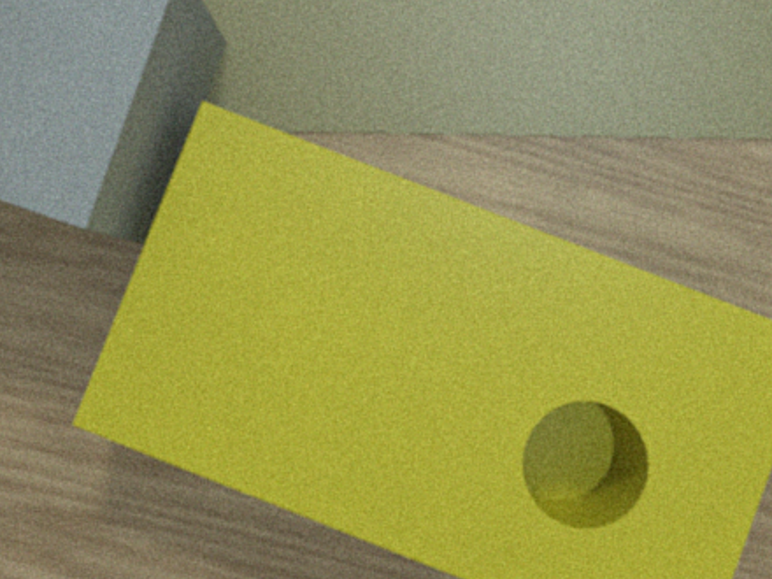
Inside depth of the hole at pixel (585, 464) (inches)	2.1
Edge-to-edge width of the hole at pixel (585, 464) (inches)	1.5
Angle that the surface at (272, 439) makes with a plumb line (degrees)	90
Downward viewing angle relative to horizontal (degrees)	89
